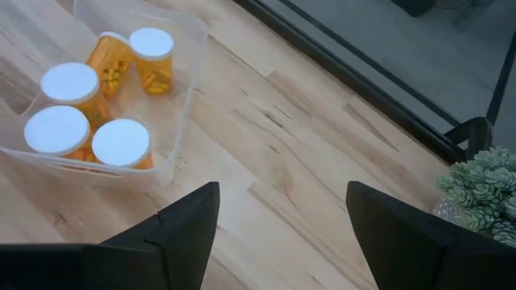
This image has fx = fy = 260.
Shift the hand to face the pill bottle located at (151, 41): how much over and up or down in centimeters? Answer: 12.8 centimetres to the left, 6.3 centimetres up
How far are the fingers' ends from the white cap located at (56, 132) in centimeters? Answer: ~20.6 centimetres
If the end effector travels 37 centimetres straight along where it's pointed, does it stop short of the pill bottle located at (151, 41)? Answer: no
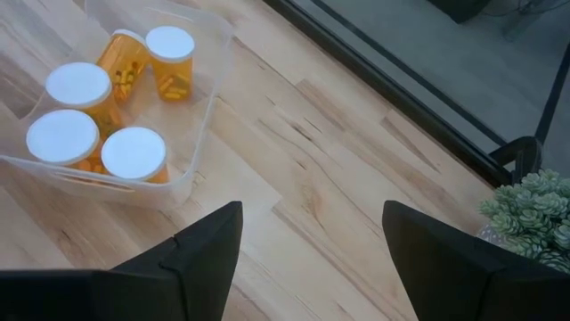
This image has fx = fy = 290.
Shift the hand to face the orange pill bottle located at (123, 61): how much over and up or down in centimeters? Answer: 17.8 centimetres to the left, 4.9 centimetres up
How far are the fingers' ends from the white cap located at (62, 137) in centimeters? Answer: ~20.7 centimetres
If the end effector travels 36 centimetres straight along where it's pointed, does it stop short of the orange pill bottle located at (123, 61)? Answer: no
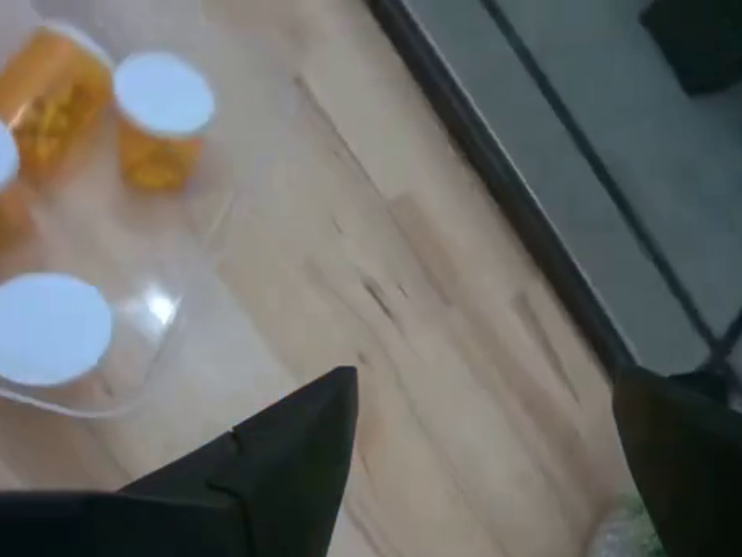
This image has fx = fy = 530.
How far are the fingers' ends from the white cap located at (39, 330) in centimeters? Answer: ~18.9 centimetres
